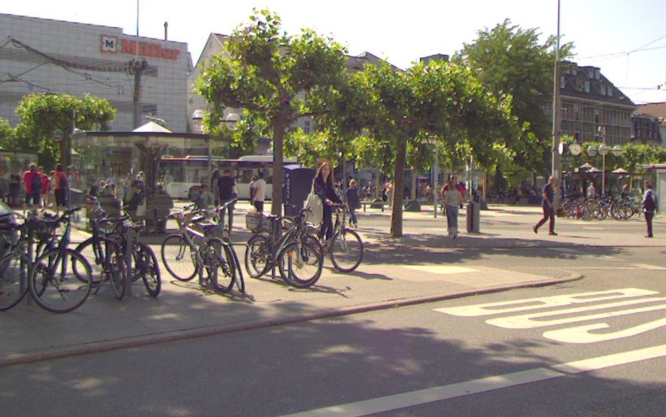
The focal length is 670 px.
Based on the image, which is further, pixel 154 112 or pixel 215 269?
pixel 154 112

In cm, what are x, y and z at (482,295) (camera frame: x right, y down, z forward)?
(203, 113, 916)

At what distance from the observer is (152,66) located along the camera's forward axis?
67.0 m

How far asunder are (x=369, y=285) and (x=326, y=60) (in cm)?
971

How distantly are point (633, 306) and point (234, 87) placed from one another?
13263 millimetres

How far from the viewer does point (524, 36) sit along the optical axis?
2322 inches

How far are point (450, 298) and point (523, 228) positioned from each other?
13547mm

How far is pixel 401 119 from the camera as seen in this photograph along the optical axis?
18810 mm

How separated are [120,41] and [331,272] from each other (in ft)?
198

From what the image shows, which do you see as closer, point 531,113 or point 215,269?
point 215,269

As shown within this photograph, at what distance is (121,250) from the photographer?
860cm

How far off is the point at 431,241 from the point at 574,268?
583cm

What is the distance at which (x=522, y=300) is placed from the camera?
8.65m

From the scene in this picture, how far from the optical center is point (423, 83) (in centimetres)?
1807

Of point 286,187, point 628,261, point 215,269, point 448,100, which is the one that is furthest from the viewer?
point 286,187

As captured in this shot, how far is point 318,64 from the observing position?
665 inches

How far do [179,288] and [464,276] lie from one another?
14.2 ft

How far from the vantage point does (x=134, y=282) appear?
9.16m

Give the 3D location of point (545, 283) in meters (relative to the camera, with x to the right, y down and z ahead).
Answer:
(3.27, 1.09, 10.34)

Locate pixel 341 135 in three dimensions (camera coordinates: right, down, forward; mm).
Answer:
(270, -2097, 19775)

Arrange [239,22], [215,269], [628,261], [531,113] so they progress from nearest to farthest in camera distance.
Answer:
[215,269] < [628,261] < [239,22] < [531,113]

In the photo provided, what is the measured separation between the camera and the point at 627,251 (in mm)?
15520

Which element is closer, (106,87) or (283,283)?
(283,283)
